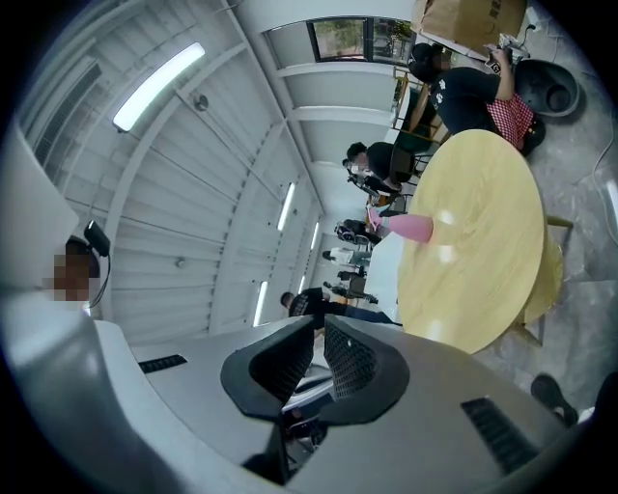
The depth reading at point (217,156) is 1.6 m.
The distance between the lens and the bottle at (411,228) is 0.4 m.
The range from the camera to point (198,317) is 1.8 m.
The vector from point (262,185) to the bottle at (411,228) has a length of 2.8 m.
